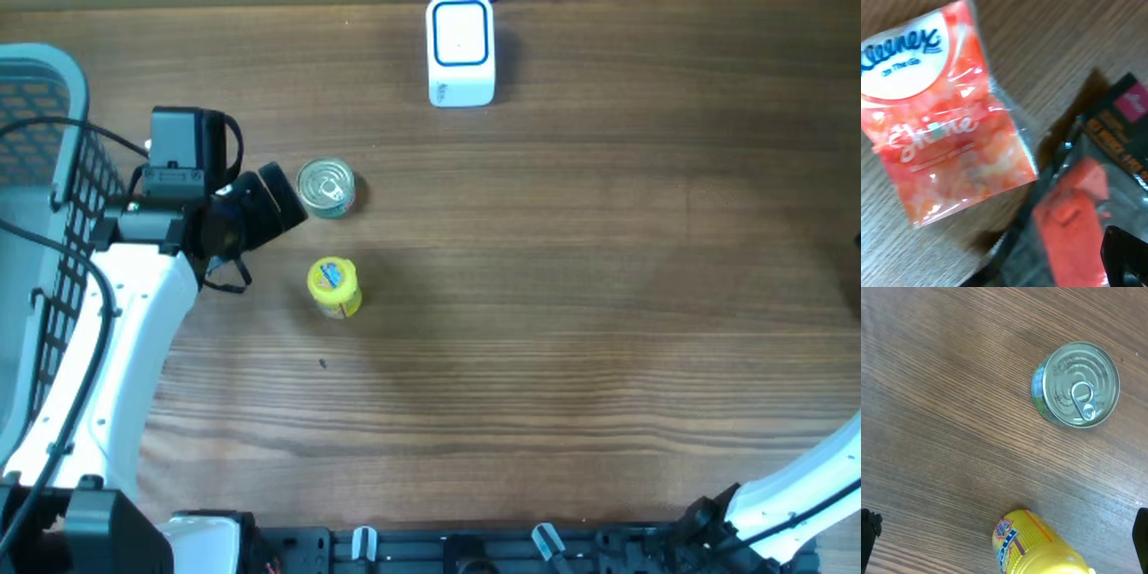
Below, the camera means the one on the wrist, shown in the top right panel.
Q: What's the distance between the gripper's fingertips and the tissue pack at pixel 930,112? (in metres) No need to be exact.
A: 0.05 metres away.
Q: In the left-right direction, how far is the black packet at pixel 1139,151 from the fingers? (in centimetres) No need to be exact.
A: Best guess: 8 centimetres to the right.
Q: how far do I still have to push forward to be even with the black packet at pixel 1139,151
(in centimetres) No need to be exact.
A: Something like 4 centimetres.
